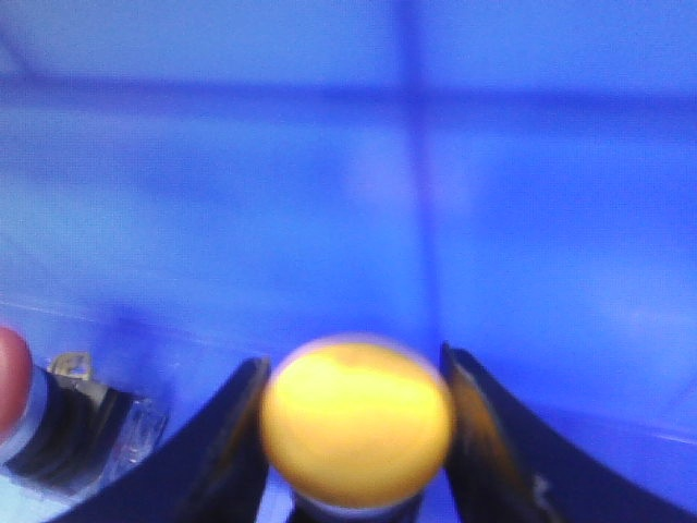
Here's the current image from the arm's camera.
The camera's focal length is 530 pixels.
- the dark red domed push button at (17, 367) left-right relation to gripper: Left
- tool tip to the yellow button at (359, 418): 29 millimetres
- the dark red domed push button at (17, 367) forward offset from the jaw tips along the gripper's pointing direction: 9 millimetres
